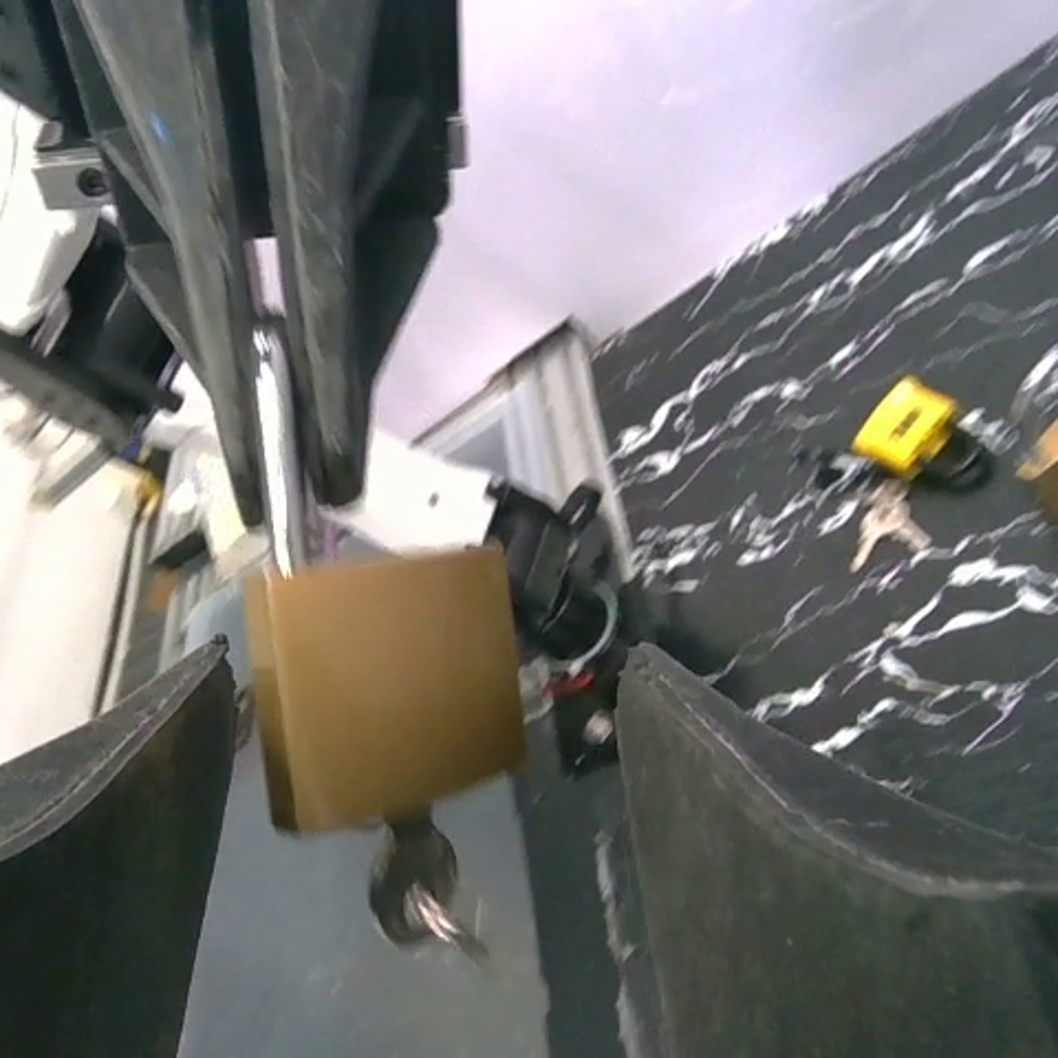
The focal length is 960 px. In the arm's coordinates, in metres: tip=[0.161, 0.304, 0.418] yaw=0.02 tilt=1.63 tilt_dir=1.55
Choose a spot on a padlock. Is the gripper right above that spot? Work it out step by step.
Padlock: at (384, 686)
Going straight down, the gripper lands: below the picture
Offset right in the picture ≈ 0.017 m
Offset up in the picture ≈ -0.024 m, after correcting for the viewing angle (in raw pixels, the point is above the landing spot)
Picture right, in the arm's axes = (cos(yaw), sin(yaw)) = (cos(0.02), sin(0.02)) = (1.000, 0.020)
Picture up, in the arm's axes = (-sin(yaw), cos(yaw)) = (-0.020, 1.000)
Move = offset right * picture right + offset up * picture up = 0.017 * (1.000, 0.020) + (-0.024) * (-0.020, 1.000) = (0.017, -0.024) m
Target = tip + move = (0.161, 0.304) + (0.017, -0.024) = (0.178, 0.280) m
Length of the move = sqrt(0.017^2 + (-0.024)^2) = 0.029 m
Lined up (within 0.02 m)? 0.029 >= 0.02, so no
